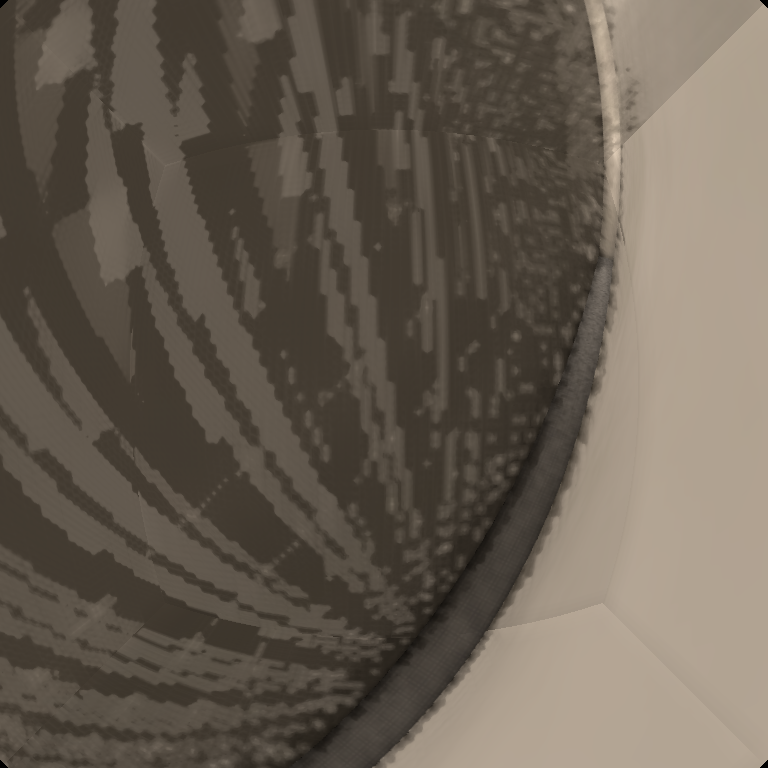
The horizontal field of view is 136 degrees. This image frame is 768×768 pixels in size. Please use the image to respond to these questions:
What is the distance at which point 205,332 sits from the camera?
0.065 metres

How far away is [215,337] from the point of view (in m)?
0.067

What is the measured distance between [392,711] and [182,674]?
0.514 m

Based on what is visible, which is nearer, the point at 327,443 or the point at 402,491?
the point at 327,443

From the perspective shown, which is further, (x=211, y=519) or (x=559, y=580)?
(x=559, y=580)

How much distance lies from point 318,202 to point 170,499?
8.8 cm

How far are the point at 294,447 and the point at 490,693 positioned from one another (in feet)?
0.492

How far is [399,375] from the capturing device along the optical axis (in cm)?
13.6

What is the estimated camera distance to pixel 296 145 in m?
0.065

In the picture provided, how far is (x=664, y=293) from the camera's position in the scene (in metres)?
0.101

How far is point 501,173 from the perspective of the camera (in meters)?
0.162

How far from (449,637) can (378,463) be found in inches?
20.34

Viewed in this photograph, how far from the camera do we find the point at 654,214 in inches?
5.40

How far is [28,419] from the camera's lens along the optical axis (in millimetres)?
35

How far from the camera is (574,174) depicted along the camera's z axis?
0.388 meters

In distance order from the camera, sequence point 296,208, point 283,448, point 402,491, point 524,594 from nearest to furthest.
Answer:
point 296,208 < point 283,448 < point 402,491 < point 524,594

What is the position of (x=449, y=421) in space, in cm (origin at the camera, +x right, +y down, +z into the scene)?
(4.1, 2.4, 19.9)

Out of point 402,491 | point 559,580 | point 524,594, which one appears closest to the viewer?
point 559,580

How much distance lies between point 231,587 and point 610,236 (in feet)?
7.168

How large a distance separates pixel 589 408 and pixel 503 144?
0.567 m

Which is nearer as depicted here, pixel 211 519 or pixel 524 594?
pixel 211 519

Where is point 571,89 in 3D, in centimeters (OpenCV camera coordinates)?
(30.6, -48.1, 30.6)

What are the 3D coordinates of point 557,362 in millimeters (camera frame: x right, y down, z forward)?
(392, -49, 658)
